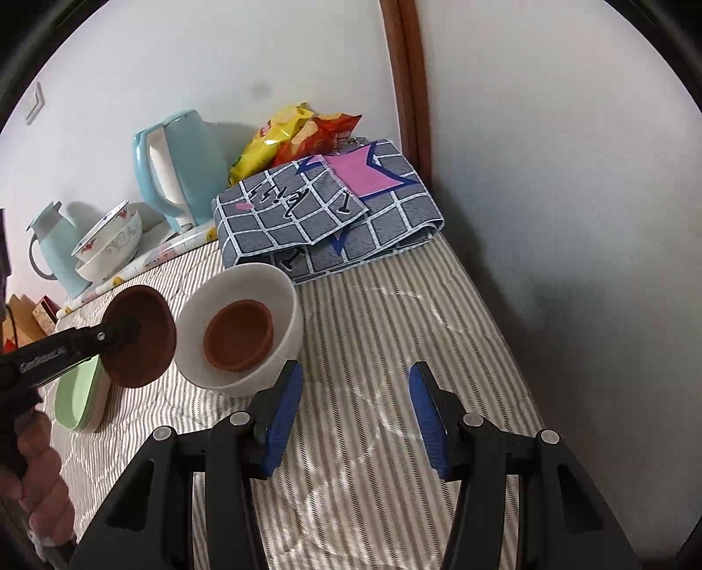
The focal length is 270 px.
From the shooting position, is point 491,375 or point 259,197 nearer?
point 491,375

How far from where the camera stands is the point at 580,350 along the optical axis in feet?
0.76

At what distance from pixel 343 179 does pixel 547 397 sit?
1.399ft

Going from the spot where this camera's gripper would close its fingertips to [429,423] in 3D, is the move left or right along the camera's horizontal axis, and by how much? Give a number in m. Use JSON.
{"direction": "right", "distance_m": 0.024}

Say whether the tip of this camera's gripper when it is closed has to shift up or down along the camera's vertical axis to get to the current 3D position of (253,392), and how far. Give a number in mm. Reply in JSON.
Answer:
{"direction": "down", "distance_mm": 34}

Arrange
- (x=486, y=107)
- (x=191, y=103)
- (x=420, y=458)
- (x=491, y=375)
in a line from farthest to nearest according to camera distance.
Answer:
(x=191, y=103)
(x=486, y=107)
(x=491, y=375)
(x=420, y=458)

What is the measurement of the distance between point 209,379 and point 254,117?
476 millimetres

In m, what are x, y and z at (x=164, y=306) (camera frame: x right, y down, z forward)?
(-0.126, 0.005, 0.143)

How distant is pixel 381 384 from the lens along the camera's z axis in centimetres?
21.1

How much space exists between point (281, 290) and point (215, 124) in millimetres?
429

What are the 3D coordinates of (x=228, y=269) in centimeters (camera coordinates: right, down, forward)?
(-12.3, -2.8, 23.6)

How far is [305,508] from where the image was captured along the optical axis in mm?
154

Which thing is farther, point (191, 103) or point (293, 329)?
point (191, 103)

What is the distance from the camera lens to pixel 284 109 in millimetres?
368

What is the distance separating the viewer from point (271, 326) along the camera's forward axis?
218mm

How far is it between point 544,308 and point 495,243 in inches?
5.38

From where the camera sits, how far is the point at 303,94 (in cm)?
39.8

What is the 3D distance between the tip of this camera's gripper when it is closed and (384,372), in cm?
9.4

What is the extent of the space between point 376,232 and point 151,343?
0.802 feet

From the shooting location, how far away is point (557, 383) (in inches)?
11.29

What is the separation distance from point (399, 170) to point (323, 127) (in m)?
0.13

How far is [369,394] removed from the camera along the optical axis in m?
0.21

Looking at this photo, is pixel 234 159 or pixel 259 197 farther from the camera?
pixel 234 159

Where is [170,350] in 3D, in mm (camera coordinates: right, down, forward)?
(-120, 33, 140)

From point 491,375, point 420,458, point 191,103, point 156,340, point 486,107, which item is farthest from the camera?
point 191,103

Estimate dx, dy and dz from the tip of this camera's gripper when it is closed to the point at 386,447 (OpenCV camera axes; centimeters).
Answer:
(2.1, 7.4, 4.9)

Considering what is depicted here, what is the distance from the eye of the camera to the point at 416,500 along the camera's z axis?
0.15 m
